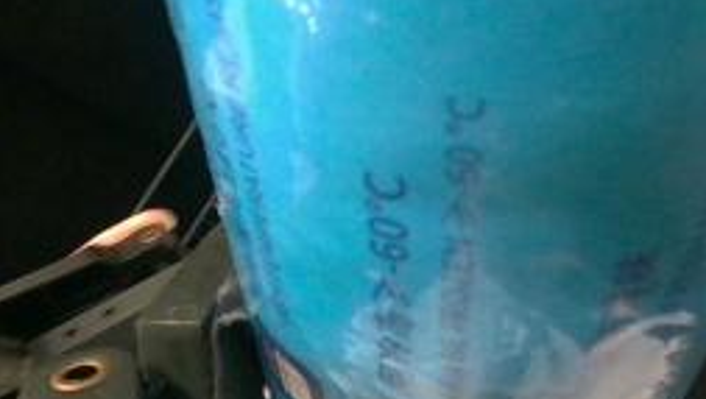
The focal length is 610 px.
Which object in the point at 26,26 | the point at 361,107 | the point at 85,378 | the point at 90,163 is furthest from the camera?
the point at 90,163

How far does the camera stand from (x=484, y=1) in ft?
0.131

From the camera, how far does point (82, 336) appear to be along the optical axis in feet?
0.526

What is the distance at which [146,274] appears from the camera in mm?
180

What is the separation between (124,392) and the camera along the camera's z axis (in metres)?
0.067

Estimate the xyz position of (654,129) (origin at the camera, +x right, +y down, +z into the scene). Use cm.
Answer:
(2.3, -0.5, 4.4)

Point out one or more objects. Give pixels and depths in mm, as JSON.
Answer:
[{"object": "roll", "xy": [486, 93], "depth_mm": 44}]

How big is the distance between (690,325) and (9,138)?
1266mm

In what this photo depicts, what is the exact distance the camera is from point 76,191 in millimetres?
1212

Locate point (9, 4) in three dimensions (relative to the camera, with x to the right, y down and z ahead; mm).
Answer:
(-572, -327, 1076)

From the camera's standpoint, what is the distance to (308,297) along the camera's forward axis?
0.062 m

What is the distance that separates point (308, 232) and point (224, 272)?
0.029m

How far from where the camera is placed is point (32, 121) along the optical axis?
115.5 cm

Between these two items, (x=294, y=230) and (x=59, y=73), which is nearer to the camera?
(x=294, y=230)

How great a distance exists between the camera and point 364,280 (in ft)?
0.187

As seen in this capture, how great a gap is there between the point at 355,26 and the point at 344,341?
33mm

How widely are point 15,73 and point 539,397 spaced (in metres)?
1.256

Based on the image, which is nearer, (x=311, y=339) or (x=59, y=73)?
(x=311, y=339)
